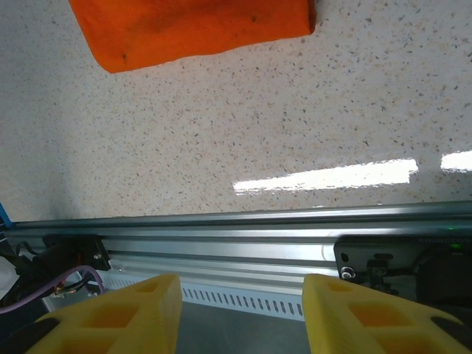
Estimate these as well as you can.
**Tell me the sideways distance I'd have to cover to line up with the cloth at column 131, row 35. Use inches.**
left: 4.4

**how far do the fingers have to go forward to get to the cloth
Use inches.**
10.4

